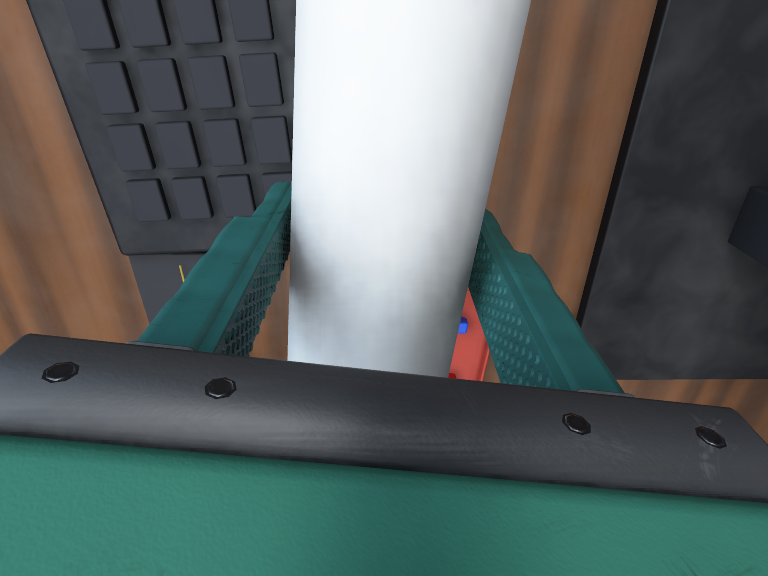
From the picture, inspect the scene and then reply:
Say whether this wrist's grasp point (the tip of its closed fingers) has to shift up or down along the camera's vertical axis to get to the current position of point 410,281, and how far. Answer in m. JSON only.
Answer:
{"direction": "down", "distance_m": 0.029}

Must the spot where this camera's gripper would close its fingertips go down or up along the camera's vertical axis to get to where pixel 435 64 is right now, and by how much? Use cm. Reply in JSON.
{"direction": "up", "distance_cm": 2.3}

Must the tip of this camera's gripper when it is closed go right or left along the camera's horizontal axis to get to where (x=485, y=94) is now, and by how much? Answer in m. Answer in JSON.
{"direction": "right", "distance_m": 0.028}

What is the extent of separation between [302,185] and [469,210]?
0.170ft

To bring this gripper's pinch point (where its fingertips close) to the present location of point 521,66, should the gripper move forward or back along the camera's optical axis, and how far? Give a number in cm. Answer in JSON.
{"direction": "forward", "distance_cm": 12.7}

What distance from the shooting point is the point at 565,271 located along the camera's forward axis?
41.9 centimetres

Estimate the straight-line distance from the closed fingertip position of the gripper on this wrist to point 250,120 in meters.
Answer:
0.185

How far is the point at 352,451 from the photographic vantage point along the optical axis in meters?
0.065

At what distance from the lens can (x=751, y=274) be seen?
40.5 cm

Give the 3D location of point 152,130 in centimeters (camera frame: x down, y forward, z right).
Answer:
(-11.7, 33.7, -17.1)

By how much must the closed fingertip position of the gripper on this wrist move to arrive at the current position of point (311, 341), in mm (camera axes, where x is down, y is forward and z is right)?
(49, -50, -24)

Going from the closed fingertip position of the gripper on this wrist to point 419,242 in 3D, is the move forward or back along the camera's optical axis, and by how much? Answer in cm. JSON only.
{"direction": "back", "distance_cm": 7.5}

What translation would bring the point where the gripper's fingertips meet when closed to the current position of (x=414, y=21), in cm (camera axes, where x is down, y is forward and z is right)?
(-3.1, -10.1, 0.8)

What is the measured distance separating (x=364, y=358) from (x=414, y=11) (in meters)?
0.097

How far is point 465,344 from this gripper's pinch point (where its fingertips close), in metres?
0.277

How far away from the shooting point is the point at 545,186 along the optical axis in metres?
0.379

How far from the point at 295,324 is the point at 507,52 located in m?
0.110

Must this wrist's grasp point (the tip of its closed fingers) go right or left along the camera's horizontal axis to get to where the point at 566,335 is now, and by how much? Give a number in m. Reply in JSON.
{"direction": "right", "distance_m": 0.049}

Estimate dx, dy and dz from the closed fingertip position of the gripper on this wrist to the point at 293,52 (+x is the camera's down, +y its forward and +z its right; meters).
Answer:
(-0.131, 0.106, -0.061)

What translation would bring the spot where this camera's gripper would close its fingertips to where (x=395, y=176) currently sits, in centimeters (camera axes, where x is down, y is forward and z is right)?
(0.1, -8.5, 0.4)
